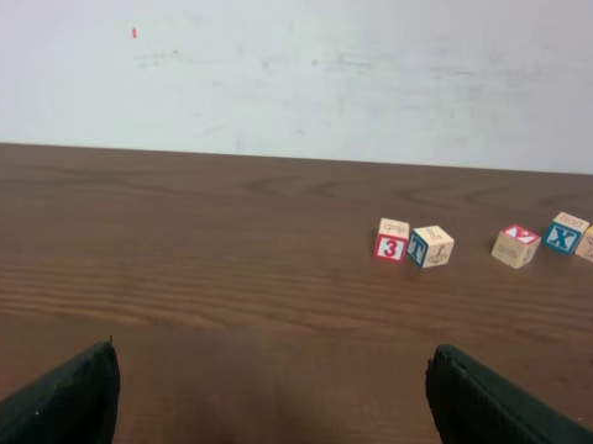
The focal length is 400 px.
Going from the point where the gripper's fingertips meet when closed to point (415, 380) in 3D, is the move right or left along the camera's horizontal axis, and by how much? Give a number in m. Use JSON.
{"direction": "right", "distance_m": 0.092}

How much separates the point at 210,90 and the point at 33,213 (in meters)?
0.28

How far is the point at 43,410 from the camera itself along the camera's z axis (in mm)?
63

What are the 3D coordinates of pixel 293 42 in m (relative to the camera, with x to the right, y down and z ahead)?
(-0.005, -0.236, 0.527)

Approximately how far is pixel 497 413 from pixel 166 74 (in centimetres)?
57.5

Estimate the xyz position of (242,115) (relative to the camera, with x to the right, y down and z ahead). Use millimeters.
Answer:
(-78, -155, 578)

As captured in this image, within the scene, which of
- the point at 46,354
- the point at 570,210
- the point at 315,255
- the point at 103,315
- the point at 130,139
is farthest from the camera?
the point at 130,139

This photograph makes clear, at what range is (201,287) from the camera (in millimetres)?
359

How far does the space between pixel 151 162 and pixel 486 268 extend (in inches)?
17.91

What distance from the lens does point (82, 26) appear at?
51.3 cm

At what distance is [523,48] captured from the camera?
0.54 meters

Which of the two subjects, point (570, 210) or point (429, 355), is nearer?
point (429, 355)

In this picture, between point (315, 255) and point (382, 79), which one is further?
point (382, 79)

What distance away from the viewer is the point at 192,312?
33.3 cm

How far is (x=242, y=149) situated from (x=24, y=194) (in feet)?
0.97

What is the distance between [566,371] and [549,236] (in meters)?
0.19

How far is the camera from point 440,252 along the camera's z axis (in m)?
0.40

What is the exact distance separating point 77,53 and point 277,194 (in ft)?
1.11

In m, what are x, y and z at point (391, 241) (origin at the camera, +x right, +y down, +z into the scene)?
(0.092, 0.019, 0.401)

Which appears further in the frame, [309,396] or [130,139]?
[130,139]

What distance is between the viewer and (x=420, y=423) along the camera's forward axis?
0.869 feet

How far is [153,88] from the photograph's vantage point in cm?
55.7

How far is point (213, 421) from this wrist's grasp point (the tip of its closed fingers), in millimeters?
190

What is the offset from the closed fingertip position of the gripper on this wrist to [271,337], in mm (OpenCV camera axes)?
(-14, 57, 221)

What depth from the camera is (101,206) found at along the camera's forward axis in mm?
464

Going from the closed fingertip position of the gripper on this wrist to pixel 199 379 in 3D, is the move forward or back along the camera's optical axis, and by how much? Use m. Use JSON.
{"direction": "forward", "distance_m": 0.184}

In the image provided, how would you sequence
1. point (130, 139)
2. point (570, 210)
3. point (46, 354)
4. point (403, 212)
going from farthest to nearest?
point (130, 139) > point (570, 210) > point (403, 212) > point (46, 354)
